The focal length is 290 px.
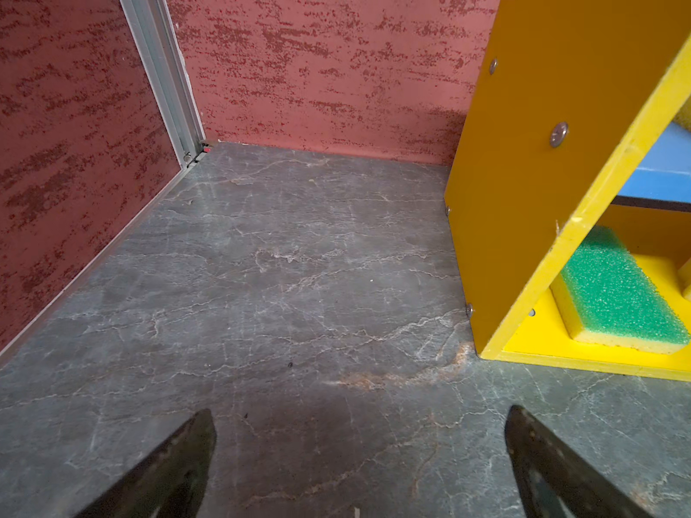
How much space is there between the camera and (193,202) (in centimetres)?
32.6

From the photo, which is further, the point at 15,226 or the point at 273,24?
the point at 273,24

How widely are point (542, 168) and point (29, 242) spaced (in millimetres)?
400

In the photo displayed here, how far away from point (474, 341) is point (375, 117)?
1.020ft

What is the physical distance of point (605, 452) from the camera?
6.62 inches

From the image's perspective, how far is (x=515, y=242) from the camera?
0.172m

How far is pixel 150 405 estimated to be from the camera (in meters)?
0.184

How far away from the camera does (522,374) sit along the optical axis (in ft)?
0.656

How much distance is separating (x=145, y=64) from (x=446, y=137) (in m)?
0.393

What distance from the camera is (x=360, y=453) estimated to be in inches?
6.60

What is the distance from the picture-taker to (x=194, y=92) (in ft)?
1.365

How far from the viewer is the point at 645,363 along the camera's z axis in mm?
194

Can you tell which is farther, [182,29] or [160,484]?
[182,29]

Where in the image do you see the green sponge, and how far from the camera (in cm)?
(616, 292), 21.0 cm

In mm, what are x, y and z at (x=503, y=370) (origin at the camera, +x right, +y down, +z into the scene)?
(113, 74, 202)

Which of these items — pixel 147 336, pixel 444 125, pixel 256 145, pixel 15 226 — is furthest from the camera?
pixel 256 145

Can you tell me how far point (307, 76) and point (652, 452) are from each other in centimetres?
46.0

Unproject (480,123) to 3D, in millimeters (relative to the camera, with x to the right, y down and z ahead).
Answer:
(118, -111, 249)
